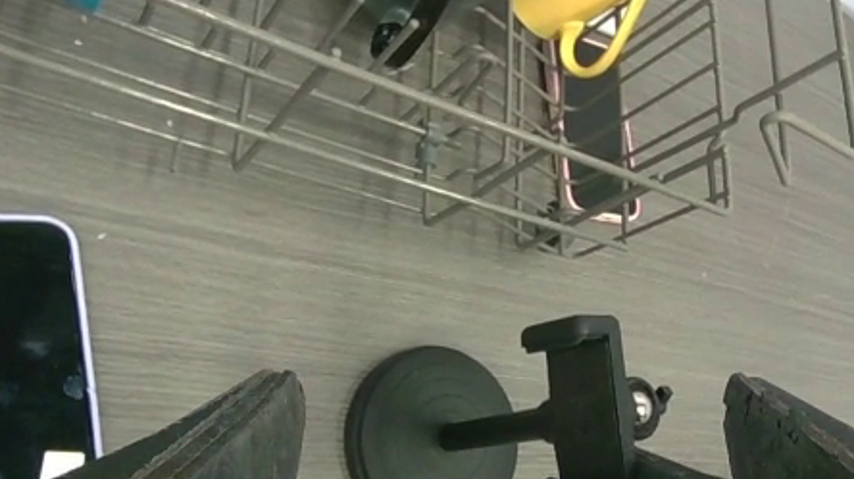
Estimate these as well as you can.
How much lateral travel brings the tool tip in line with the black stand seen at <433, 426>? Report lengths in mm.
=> 51 millimeters to the left
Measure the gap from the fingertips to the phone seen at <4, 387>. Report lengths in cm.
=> 28.2 centimeters
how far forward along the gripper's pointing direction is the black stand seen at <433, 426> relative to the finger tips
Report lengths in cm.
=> 14.3 centimeters
